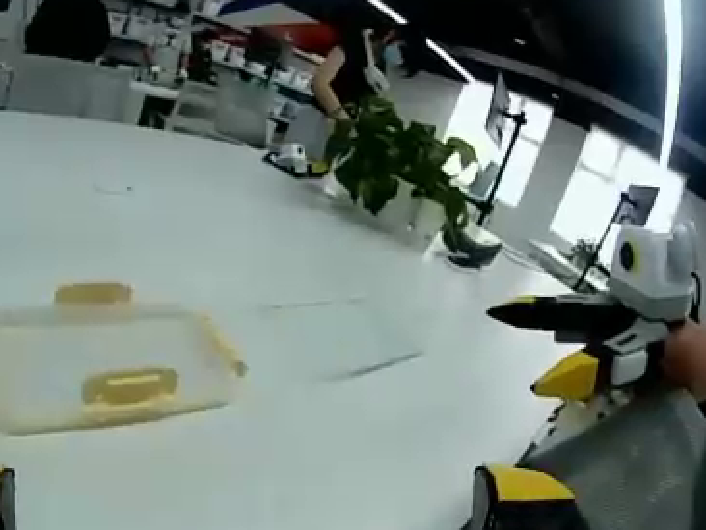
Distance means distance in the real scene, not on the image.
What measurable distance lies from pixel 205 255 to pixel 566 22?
15.549ft

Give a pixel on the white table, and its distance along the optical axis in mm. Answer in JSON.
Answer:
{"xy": [236, 241], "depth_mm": 524}

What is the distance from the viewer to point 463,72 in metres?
5.704

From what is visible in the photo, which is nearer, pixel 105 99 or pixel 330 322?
pixel 330 322

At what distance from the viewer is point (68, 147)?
62.3 cm

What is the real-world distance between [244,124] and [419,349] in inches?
93.98

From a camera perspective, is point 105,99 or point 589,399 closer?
point 589,399

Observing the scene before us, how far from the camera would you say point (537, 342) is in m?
0.701

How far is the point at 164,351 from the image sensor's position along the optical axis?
271mm

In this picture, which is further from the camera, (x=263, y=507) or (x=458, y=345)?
(x=458, y=345)

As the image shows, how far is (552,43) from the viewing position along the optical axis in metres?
3.960

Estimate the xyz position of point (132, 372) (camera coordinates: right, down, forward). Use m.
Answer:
(-0.121, 0.061, 0.198)

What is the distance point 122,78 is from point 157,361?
140.8 cm

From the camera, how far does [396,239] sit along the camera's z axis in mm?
917

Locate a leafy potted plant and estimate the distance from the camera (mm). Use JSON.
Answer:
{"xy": [400, 164], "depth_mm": 877}

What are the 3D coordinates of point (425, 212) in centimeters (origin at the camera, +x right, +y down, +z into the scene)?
(16.8, -11.8, 92.3)

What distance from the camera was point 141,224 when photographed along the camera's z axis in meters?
0.450

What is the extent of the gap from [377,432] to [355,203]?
806mm

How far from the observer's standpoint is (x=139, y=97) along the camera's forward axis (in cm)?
262.7
